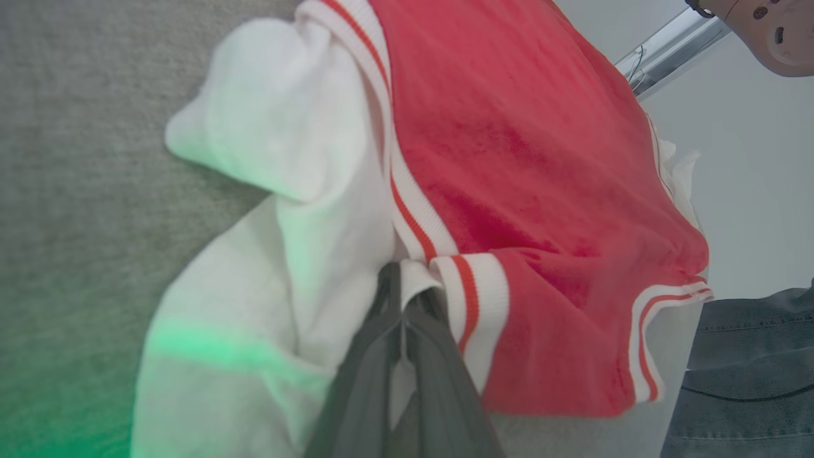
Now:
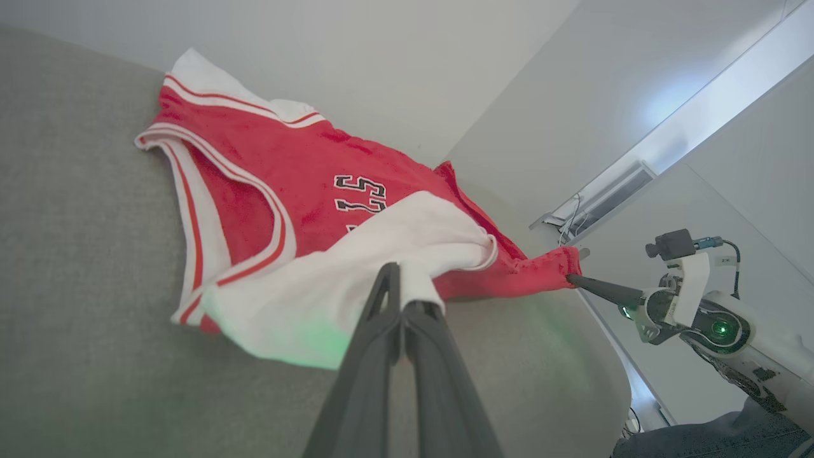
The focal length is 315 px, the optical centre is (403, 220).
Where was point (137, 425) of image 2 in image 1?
[89, 276]
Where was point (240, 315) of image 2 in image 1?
moved
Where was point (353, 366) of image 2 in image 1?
on the gripper
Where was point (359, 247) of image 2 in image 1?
moved
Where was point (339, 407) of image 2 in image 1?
on the gripper
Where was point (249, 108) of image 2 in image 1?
out of view
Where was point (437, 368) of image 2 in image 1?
on the gripper
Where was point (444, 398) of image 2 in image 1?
on the gripper
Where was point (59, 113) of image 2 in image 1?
out of view
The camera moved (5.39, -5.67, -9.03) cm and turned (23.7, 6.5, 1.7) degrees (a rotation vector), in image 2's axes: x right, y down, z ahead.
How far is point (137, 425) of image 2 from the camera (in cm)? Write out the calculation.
Same point in image 1: (89, 276)
Lens distortion: too large to triangulate
Depth: about 12.8 cm
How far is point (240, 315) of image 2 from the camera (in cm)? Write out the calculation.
Same point in image 1: it moved, so can't triangulate
Depth: about 12.4 cm
